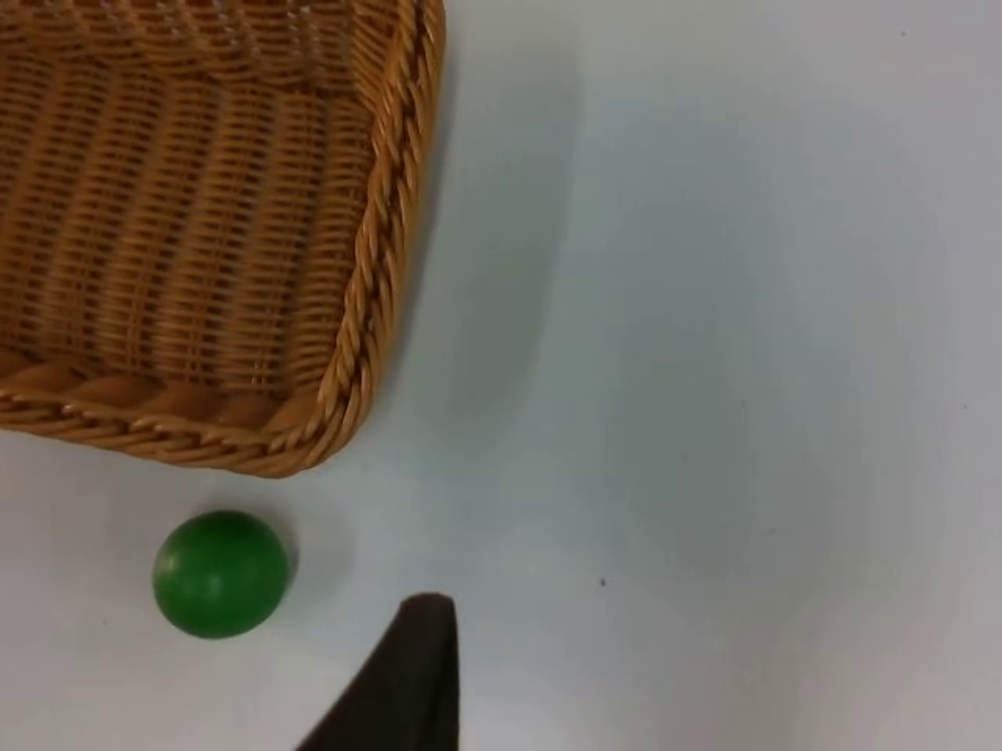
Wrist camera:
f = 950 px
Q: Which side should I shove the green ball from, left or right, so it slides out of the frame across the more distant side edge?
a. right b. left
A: b
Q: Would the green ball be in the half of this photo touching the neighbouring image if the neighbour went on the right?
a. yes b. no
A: b
